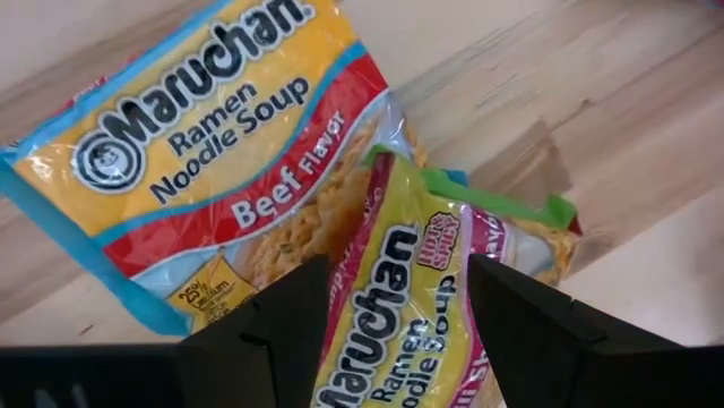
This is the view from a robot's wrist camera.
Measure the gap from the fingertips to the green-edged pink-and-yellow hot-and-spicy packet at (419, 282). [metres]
0.022
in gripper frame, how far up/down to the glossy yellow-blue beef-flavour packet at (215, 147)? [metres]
up 0.031
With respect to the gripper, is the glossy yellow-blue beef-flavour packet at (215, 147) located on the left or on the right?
left
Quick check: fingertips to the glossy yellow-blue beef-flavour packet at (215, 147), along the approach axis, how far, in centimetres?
2.9
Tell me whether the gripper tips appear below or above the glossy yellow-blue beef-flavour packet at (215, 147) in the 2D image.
below
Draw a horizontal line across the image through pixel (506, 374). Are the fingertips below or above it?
above
